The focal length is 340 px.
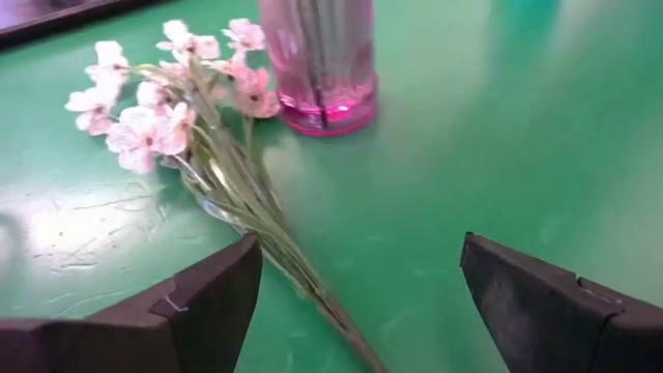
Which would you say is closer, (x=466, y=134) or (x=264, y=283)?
(x=264, y=283)

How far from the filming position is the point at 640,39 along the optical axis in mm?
240

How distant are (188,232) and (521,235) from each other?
159mm

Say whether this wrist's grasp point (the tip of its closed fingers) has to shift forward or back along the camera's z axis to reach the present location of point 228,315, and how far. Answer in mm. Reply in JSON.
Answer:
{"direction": "back", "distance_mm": 30}

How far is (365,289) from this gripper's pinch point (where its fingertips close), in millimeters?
36

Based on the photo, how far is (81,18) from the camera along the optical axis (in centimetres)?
39.9

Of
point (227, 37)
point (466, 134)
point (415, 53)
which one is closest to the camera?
point (466, 134)

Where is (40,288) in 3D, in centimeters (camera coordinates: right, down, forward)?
(-13.9, 4.7, 15.7)

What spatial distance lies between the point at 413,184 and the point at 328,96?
0.231 feet

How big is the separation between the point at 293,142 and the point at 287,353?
0.123 metres

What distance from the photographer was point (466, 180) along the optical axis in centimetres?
17.1

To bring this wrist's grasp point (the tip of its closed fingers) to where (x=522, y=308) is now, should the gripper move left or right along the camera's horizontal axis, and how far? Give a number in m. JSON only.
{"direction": "right", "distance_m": 0.034}

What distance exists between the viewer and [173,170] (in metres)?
0.204

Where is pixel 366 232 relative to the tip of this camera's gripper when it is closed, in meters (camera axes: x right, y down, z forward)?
(0.005, 0.001, 0.048)

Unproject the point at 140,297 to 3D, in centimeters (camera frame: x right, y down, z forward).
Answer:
(-3.8, 2.1, 6.4)

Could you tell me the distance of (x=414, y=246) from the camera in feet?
0.491

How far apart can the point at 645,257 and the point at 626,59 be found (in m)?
0.166

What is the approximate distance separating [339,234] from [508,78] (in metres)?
0.167

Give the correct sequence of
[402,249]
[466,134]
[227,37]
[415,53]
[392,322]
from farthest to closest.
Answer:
[227,37]
[415,53]
[466,134]
[402,249]
[392,322]

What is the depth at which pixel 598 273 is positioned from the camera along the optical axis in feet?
0.431

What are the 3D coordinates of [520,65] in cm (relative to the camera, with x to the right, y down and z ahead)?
(13.2, -8.8, 23.6)

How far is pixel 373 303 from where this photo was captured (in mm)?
134

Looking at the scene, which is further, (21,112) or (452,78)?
(21,112)

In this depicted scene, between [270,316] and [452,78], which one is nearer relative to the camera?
[270,316]

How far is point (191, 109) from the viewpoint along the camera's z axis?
194 millimetres

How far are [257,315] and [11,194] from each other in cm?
18.9

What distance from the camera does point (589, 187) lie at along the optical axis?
16.0cm
